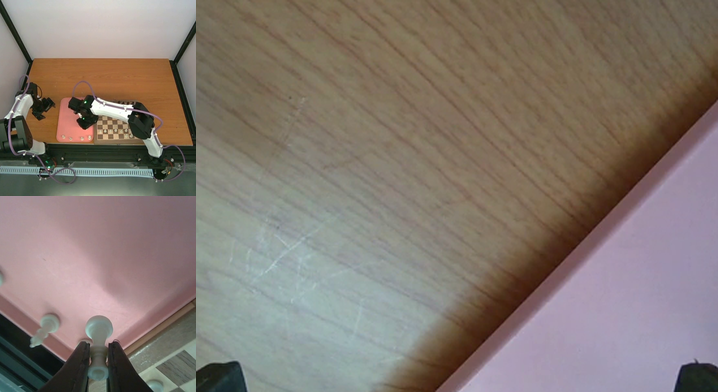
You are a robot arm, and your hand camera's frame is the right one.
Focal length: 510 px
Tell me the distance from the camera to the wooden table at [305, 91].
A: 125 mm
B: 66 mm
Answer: A
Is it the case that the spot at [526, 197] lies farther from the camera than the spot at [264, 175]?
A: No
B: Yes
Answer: B
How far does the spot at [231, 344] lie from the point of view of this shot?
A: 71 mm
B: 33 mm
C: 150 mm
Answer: C
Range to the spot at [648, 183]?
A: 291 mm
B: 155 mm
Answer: B
